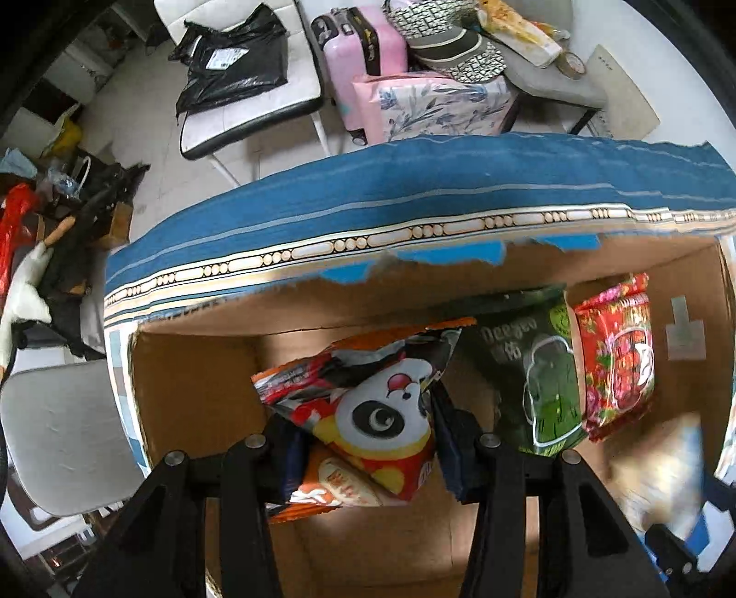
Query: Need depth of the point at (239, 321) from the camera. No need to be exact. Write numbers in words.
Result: Eleven centimetres.
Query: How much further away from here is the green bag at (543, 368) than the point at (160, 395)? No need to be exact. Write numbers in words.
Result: Four centimetres.
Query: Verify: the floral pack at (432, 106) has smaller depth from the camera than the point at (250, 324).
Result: Nope.
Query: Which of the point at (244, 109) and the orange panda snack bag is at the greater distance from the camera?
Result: The point at (244, 109).
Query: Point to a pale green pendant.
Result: No pale green pendant in view.
